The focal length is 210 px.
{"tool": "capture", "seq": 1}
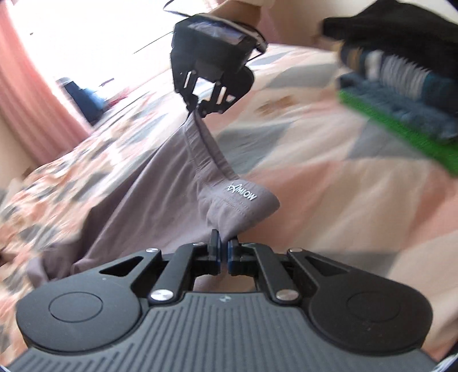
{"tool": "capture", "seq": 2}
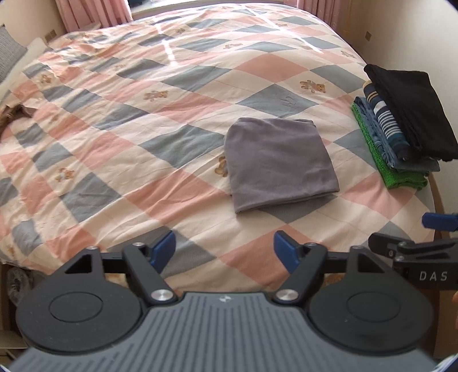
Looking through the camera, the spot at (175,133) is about 51.9 cm away.
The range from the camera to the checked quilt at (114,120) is 58.4 cm.
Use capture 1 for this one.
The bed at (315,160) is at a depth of 26.9 cm.
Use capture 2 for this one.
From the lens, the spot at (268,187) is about 41.4 cm away.
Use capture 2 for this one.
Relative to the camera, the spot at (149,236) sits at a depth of 39.0 cm.
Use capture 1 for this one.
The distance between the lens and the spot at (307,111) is 35.1 cm.
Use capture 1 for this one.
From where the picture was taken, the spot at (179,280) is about 6.9 cm away.
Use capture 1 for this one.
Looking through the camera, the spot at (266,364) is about 3.5 cm away.
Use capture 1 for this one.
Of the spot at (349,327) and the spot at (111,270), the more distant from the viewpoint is the spot at (111,270).
